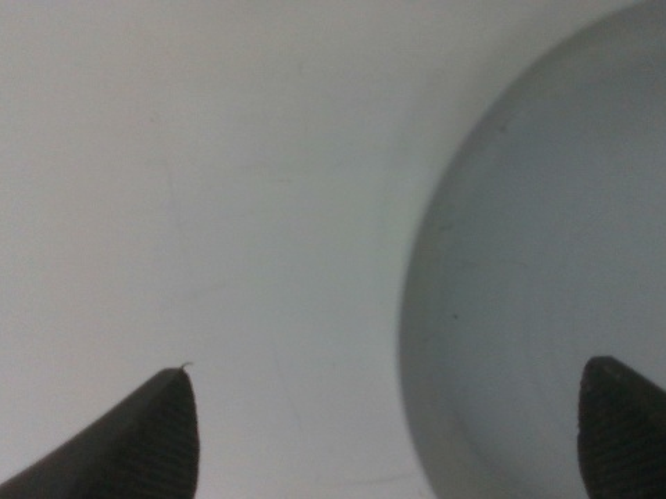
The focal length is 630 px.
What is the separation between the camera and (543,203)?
0.18 metres

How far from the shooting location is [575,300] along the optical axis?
0.590 ft

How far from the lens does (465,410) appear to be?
0.18 m

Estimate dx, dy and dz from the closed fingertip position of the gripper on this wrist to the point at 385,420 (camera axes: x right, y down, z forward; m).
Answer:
(0.005, 0.019, 0.066)

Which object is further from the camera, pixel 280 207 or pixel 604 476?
pixel 280 207

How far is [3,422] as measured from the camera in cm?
18.1

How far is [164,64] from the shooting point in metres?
0.17

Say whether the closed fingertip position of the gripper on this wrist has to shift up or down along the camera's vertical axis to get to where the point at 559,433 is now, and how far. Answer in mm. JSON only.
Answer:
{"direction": "down", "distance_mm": 24}

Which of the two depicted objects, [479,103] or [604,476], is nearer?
[604,476]

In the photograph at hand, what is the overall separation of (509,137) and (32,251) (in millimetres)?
134

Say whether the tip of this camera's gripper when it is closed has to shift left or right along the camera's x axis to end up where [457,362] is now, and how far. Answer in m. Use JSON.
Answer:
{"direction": "right", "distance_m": 0.026}

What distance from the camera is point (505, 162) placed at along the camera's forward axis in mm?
175

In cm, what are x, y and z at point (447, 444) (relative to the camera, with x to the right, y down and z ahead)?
(3.4, 5.8, 18.6)

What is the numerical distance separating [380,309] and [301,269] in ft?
0.08

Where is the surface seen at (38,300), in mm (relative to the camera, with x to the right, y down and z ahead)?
(-80, 14, 176)

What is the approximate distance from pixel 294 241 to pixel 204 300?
0.03m

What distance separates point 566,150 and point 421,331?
66mm

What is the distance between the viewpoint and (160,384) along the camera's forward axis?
0.11 m

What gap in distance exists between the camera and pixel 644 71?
0.565 feet

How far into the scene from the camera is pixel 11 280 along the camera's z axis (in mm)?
175

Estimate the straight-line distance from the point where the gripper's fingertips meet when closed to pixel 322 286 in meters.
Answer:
0.06

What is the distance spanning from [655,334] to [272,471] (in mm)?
120

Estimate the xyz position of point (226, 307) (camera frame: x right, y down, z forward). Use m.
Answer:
(-0.030, 0.016, 0.178)

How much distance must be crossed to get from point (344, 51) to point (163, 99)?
0.164 feet
